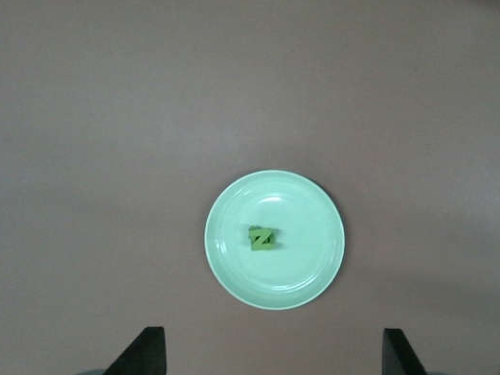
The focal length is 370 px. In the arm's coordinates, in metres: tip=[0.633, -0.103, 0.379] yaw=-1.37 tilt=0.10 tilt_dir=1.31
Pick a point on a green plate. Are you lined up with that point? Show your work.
Green plate: at (282, 277)
Where the gripper would land: (313, 239)
Error right in the picture ≈ -0.046 m
Error up in the picture ≈ -0.057 m
Picture right, in the arm's axes = (cos(yaw), sin(yaw)) = (cos(-1.37), sin(-1.37)) = (0.199, -0.980)
Picture up, in the arm's axes = (-sin(yaw), cos(yaw)) = (0.980, 0.199)
Move = error right × picture right + error up × picture up = -0.046 × (0.199, -0.980) + (-0.057) × (0.980, 0.199) = (-0.065, 0.034) m
Goal = tip + move = (0.633, -0.103) + (-0.065, 0.034) = (0.568, -0.069) m
Length of the move = √((-0.065)² + 0.034²) = 0.073 m
Lined up (within 0.02 m)? 0.073 ≥ 0.02, so no
